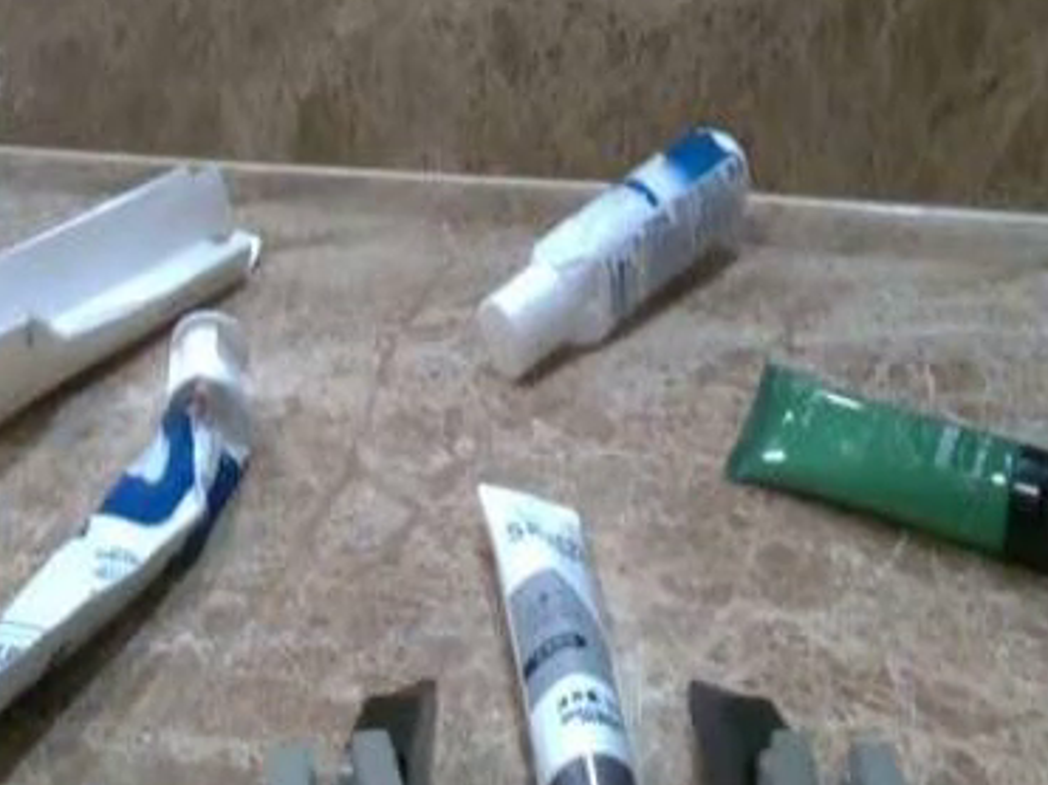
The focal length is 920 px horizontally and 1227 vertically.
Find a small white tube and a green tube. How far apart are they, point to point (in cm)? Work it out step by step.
Small white tube: at (549, 628), depth ≈ 23.2 cm
Green tube: at (899, 470), depth ≈ 27.0 cm
Difference in the image plane ≈ 10.8 cm
Depth difference = 27.0 - 23.2 = 3.8 cm
Distance = √(difference in the image plane² + depth difference²) = √(10.8² + 3.8²) = 11.4 cm
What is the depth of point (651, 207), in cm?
37.4
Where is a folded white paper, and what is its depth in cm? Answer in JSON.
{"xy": [63, 297], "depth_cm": 38.0}
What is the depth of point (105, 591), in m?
0.270
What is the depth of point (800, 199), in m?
0.453
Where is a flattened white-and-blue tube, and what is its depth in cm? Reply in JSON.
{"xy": [88, 566], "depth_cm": 27.9}
